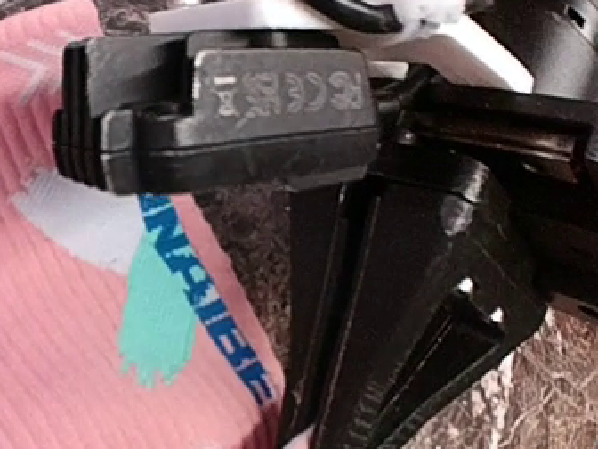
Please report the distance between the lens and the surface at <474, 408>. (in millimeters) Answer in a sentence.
In this image, the depth of the surface at <474, 408> is roughly 227 millimetres.
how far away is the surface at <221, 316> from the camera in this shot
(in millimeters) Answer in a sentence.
The photo places the surface at <221, 316> at a depth of 171 millimetres.
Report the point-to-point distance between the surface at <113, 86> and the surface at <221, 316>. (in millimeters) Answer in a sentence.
Taking depth into account, the surface at <113, 86> and the surface at <221, 316> are 99 millimetres apart.
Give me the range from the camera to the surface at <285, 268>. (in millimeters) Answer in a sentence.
In this image, the depth of the surface at <285, 268> is roughly 211 millimetres.
